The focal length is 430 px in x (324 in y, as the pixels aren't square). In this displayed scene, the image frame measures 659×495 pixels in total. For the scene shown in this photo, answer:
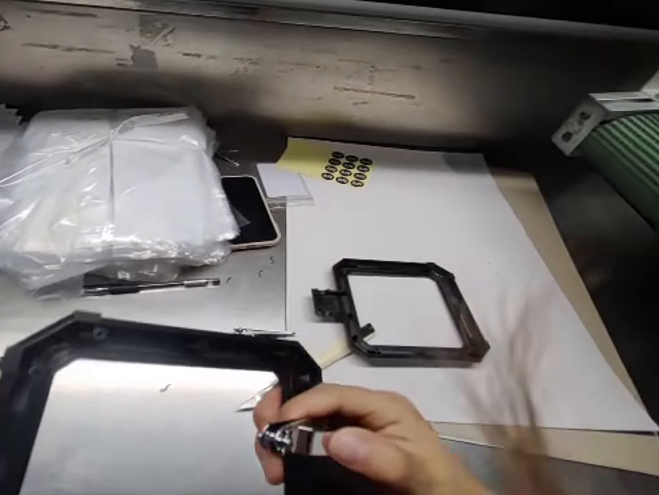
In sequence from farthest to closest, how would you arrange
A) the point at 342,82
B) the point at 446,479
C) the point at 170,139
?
1. the point at 342,82
2. the point at 170,139
3. the point at 446,479

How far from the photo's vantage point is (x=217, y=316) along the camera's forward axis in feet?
1.44

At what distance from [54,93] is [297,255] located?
0.47 metres

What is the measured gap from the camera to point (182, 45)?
467 mm

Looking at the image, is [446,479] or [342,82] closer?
[446,479]

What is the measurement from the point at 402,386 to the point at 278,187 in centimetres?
33.4

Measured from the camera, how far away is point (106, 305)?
416 mm

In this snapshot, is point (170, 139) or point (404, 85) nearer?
point (170, 139)

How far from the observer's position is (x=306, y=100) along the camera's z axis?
1.901ft

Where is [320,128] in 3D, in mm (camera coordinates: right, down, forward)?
(-14, -244, 639)

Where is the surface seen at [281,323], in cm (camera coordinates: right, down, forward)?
(-5.2, 9.8, 44.8)

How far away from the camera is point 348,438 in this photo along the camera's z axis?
18.2 centimetres

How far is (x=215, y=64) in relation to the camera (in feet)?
1.64

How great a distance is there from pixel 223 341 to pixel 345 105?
523mm

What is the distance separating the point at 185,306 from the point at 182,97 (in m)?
0.38

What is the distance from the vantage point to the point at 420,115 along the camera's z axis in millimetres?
630

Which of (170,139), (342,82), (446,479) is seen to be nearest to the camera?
(446,479)

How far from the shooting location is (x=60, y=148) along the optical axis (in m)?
0.43

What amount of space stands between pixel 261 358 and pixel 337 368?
0.24 meters

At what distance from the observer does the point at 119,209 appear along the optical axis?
40.6 cm

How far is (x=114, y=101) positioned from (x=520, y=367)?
648 mm

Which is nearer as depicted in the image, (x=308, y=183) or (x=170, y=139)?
(x=170, y=139)

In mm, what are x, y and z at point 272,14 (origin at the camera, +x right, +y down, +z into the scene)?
(-63, -357, 441)
